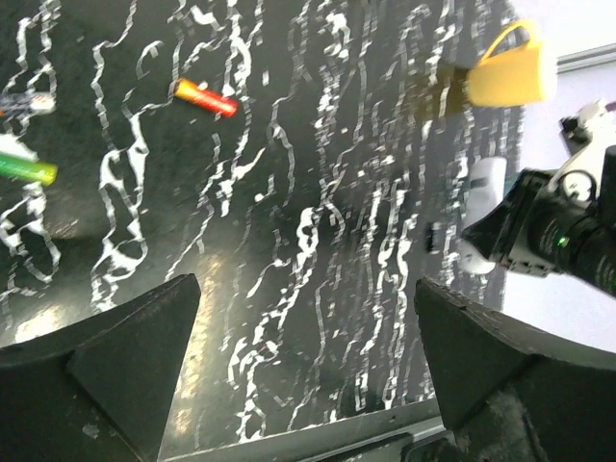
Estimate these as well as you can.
| lens-to-point (498, 20) distance | 65.2 cm |
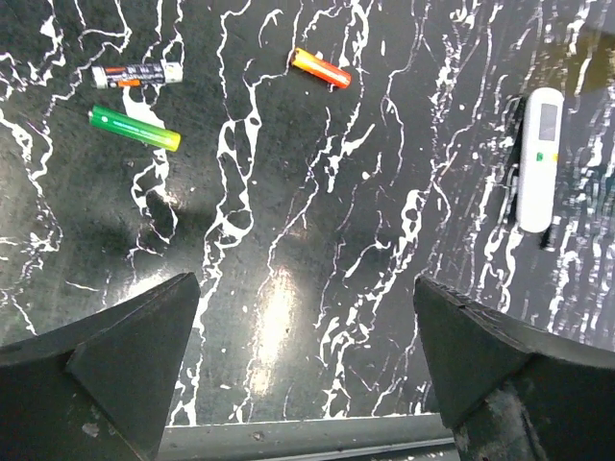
| lens-to-point (371, 166) distance | 28.9 cm |
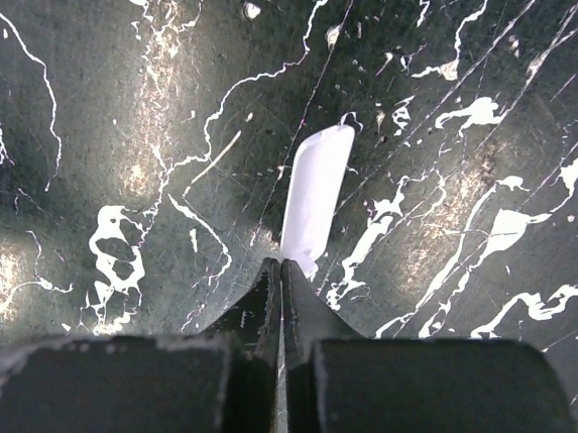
| lens-to-point (368, 249) distance | 16.0 cm |
